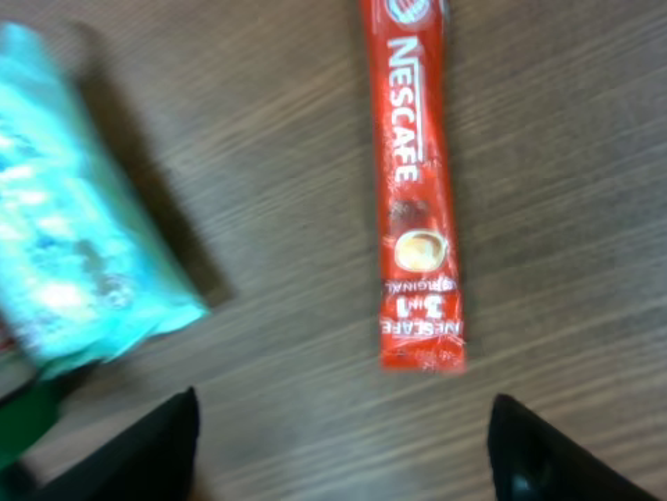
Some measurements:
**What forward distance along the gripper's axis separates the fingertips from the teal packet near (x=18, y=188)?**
9.0 centimeters.

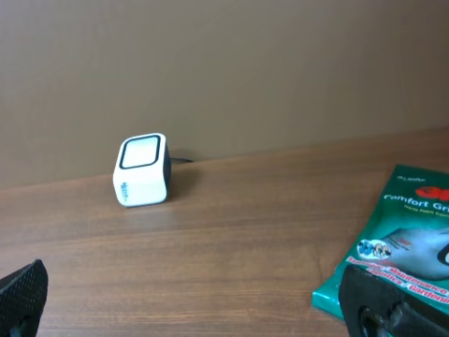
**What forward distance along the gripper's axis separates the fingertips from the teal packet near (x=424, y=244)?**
17.1 centimeters.

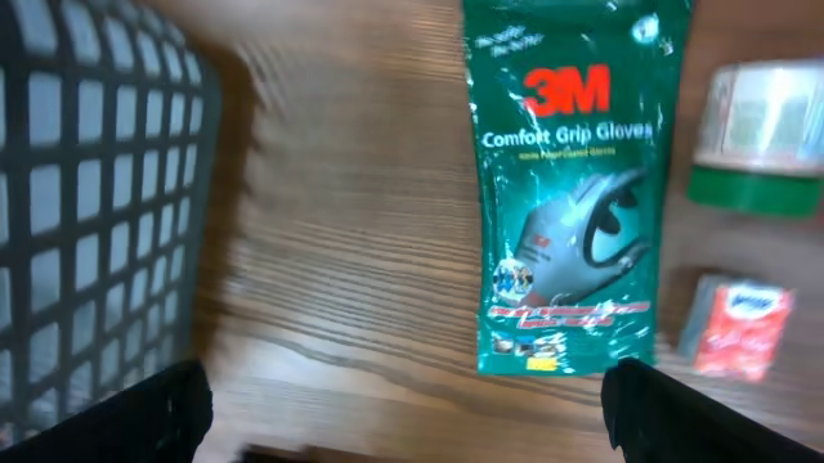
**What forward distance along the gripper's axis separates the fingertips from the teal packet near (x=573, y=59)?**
22.3 centimeters.

